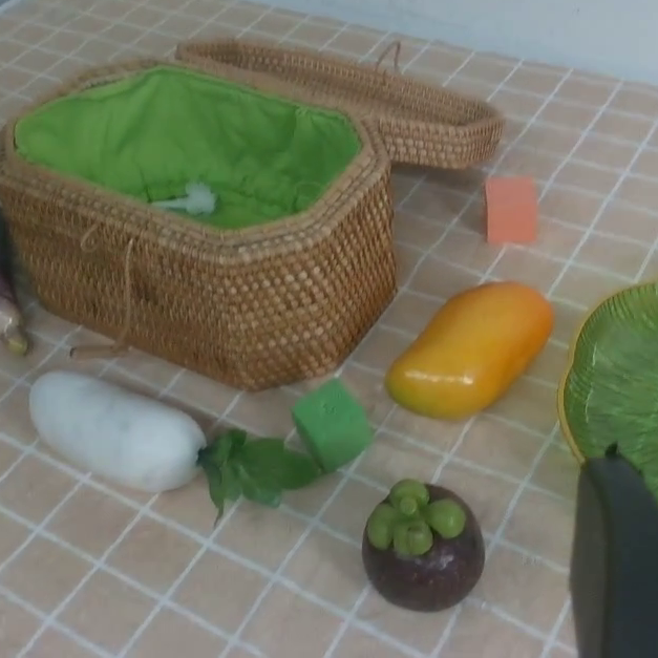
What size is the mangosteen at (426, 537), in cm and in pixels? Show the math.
Real span ≈ 6.4 cm
Opposite edges: (408, 609), (439, 487)
Span in pixels = √((439 − 408)² + (609 − 487)²) = 126 px
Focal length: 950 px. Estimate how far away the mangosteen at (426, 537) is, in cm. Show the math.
Distance from the camera = focal length × real span ÷ span in pixels = 950 × 6.4 ÷ 126 = 48.3 cm
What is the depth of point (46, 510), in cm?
57.9
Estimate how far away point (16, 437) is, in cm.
62.5
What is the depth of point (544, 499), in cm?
55.1
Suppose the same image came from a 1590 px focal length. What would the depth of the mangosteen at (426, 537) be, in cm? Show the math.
Distance from the camera = focal length × real span ÷ span in pixels = 1590 × 6.4 ÷ 126 = 80.8 cm
